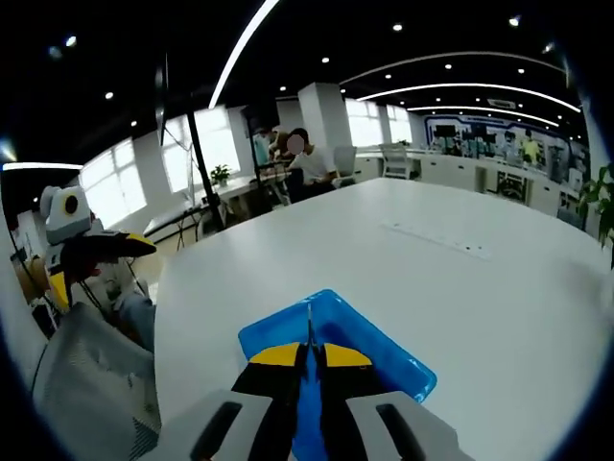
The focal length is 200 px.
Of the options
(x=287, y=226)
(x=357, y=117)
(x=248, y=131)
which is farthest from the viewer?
(x=357, y=117)

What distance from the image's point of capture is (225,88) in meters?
2.794

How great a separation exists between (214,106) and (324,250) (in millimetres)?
4552

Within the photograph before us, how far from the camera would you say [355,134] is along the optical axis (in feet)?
14.613

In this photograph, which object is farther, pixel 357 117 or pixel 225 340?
pixel 357 117

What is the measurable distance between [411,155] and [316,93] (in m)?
2.043

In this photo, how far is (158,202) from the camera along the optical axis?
3275 mm

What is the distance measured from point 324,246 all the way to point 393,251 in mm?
155

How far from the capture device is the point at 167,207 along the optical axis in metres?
3.418

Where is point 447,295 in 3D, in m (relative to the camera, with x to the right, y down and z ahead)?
(0.208, 0.075, 0.247)

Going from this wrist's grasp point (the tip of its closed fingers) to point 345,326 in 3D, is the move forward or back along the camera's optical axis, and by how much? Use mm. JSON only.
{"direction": "forward", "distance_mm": 92}

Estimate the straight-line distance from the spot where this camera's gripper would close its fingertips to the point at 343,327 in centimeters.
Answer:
11.1

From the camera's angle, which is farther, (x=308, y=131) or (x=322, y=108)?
(x=308, y=131)

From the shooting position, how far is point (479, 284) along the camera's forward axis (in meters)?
0.241

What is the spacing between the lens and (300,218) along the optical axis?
66.0cm

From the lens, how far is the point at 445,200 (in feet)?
2.008

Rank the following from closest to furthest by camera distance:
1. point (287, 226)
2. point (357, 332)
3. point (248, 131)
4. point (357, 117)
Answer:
point (357, 332) → point (287, 226) → point (248, 131) → point (357, 117)

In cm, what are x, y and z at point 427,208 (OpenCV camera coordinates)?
(37.6, -11.7, 56.2)

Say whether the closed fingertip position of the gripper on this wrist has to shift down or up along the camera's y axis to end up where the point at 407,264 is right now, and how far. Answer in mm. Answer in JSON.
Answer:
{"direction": "up", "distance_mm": 27}

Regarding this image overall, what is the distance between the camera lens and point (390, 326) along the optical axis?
0.231 meters

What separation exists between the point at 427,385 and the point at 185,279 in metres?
0.506

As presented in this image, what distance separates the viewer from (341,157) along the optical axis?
208.5 centimetres

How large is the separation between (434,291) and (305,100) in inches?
163.41

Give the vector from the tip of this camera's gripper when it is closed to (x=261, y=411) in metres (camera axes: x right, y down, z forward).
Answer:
(-0.018, -0.012, -0.081)

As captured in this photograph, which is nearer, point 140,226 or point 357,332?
point 357,332

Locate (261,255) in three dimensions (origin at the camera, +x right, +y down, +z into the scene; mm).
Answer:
(-113, 24, 469)

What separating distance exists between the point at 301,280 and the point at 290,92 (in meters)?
4.824
